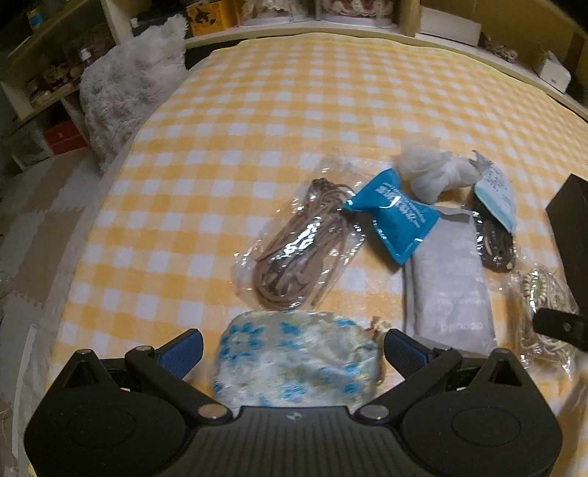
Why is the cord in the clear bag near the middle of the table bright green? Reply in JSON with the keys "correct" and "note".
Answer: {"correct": false, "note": "The cord in the clear bag is brown, not bright green."}
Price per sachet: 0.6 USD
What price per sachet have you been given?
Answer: 0.6 USD
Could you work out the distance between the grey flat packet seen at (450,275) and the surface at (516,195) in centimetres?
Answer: about 18.7 centimetres
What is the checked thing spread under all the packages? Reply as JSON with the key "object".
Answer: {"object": "tablecloth"}
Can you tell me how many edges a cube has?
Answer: A cube has twelve edges.
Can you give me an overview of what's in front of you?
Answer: I'm looking at a table covered with a yellow and white checked cloth, with several small packages and bundled cords in clear plastic spread over it. There is a bright blue packet, a flat grey packet and a bundle wrapped in blue and white patterned material near my black gripper. Shelves with assorted items stand behind the table.
